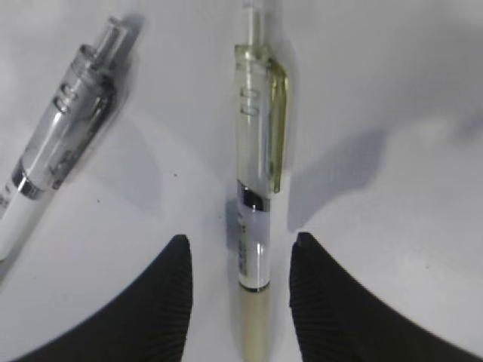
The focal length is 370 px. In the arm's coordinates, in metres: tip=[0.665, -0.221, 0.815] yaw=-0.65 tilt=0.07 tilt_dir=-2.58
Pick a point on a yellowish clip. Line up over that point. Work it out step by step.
Yellowish clip: pixel (278, 128)
Spot straight below the gripper: (239, 232)
Error right in the picture ~ 0.013 m
Error up in the picture ~ 0.035 m
Picture right, in the arm's axes = (cos(yaw), sin(yaw)) = (cos(-0.65), sin(-0.65)) = (0.796, -0.605)
Picture up, in the arm's axes = (-sin(yaw), cos(yaw)) = (0.605, 0.796)
Move = error right * picture right + error up * picture up = 0.013 * (0.796, -0.605) + 0.035 * (0.605, 0.796) = (0.032, 0.020) m
Goal = tip + move = (0.665, -0.221) + (0.032, 0.020) = (0.697, -0.201) m
Distance to move = sqrt(0.032**2 + 0.020**2) = 0.038 m
Already lined up (within 0.02 m)? 0.038 >= 0.02, so no
